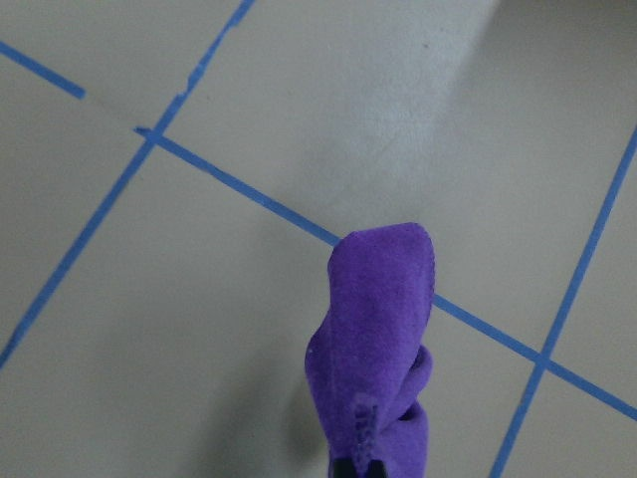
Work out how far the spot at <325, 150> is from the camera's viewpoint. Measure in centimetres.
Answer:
Somewhere near 45.2 cm.
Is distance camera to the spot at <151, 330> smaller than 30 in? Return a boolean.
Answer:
True
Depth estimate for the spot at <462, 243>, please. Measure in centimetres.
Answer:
The depth is 44.0 cm.
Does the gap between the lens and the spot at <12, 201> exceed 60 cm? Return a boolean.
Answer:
False
